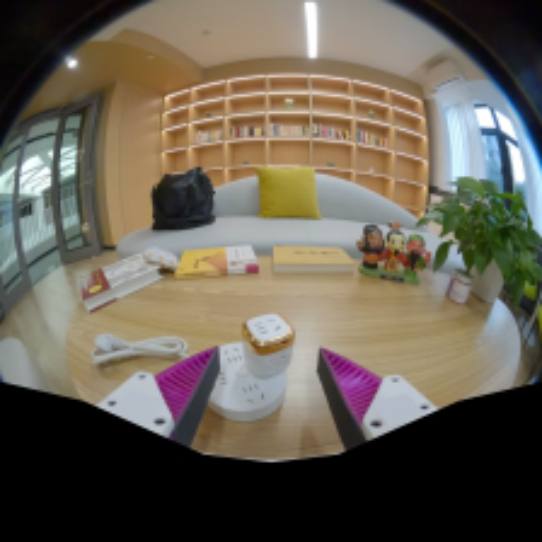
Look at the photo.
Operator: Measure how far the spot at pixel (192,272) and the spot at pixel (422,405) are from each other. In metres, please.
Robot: About 0.485 metres.
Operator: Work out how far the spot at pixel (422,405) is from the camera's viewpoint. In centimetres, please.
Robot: About 6.1 centimetres.
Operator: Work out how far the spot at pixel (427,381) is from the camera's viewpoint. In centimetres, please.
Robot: About 19.9 centimetres.
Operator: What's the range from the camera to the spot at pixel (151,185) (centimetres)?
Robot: About 241.1 centimetres.
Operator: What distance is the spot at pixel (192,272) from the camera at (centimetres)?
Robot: About 47.1 centimetres.
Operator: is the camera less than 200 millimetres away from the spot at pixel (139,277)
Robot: No.
